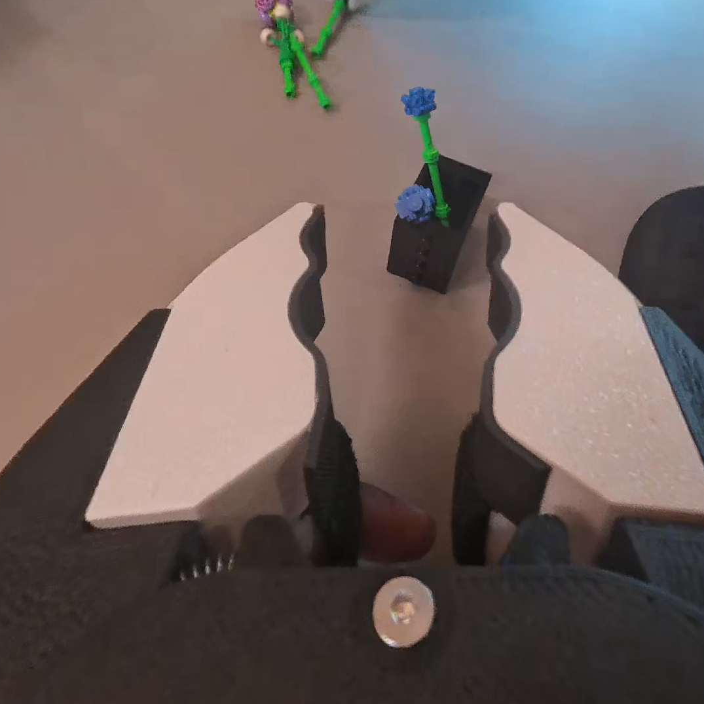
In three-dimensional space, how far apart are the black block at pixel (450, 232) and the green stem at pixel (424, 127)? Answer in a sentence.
distance from the black block at pixel (450, 232) to the green stem at pixel (424, 127) is roughly 36 mm

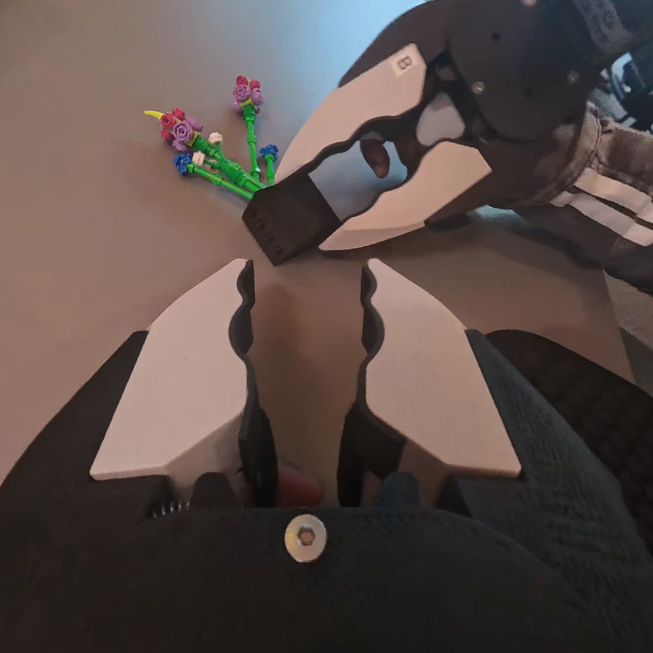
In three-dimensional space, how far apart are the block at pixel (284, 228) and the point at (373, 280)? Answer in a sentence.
distance from the block at pixel (284, 228) to the point at (373, 280) is roughly 81 mm

